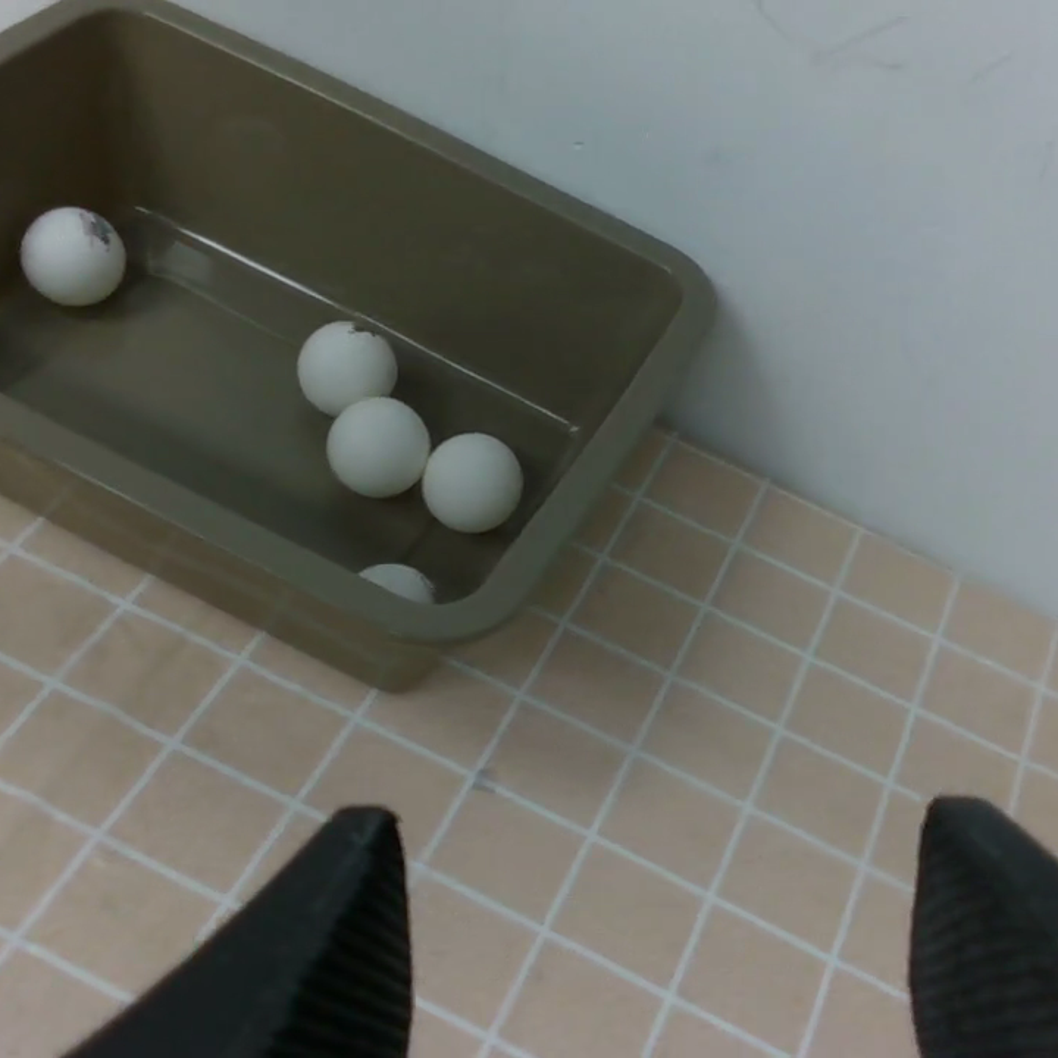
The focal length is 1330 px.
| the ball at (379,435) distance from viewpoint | 53 centimetres. |
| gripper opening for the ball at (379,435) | 4 centimetres. |
